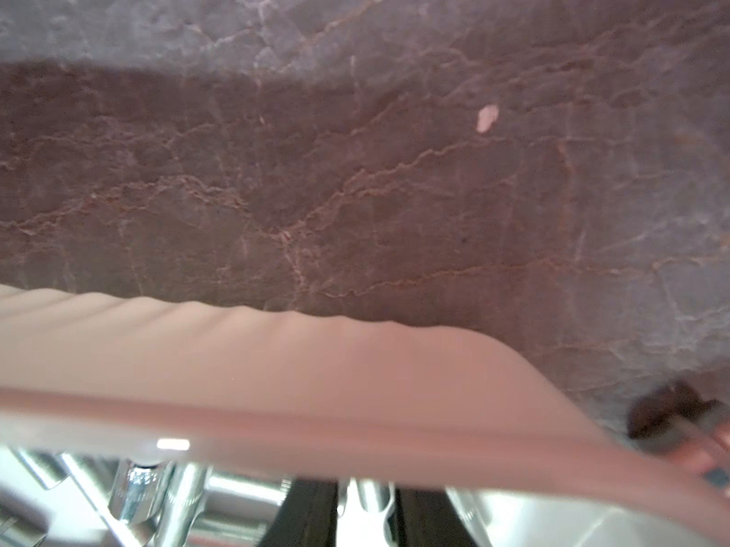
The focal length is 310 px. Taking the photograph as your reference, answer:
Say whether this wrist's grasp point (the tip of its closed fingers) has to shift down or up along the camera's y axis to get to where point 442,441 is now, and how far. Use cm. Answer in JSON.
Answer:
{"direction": "up", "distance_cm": 2.0}

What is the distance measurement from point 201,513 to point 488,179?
158 mm

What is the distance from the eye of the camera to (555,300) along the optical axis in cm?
10.3

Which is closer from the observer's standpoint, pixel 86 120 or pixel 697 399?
pixel 86 120

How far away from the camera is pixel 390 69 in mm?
87

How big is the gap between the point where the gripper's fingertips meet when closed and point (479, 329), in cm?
5.2

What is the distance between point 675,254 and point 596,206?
3.1 centimetres

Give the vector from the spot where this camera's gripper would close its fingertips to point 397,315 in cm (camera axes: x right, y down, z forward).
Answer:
(1.1, -3.6, 0.9)

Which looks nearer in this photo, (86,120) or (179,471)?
(86,120)

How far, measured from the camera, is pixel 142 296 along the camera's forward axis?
10.4 centimetres

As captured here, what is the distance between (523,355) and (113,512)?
0.153 metres

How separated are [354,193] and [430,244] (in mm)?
28

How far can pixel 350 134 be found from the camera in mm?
91

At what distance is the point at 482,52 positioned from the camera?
8.5 cm

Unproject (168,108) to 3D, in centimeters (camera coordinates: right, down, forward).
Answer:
(-5.8, -4.6, 9.0)

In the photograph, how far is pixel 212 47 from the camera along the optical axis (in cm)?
8.6

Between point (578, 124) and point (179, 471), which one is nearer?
point (578, 124)

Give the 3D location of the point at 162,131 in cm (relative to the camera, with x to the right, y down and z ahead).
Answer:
(-6.1, -4.0, 9.1)

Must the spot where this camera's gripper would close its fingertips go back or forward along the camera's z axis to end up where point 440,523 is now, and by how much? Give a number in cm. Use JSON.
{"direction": "back", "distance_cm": 3.5}

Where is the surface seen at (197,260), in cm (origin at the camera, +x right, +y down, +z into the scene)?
(-5.5, -0.4, 10.1)

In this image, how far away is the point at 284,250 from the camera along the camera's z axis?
0.100 m

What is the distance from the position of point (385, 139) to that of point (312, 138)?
2.2 centimetres

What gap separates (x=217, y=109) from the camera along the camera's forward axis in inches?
3.53

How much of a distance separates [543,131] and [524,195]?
0.057 ft

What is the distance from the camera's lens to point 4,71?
0.088 m
